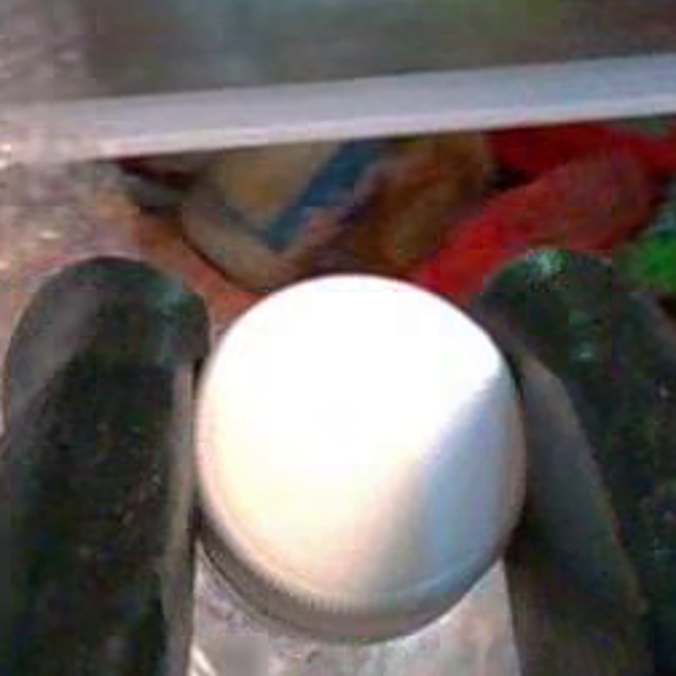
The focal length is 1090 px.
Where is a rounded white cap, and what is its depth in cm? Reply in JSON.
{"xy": [360, 435], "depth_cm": 8.0}
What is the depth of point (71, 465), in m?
0.07
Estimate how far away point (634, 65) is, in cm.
44.3
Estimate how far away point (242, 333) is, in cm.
8.5
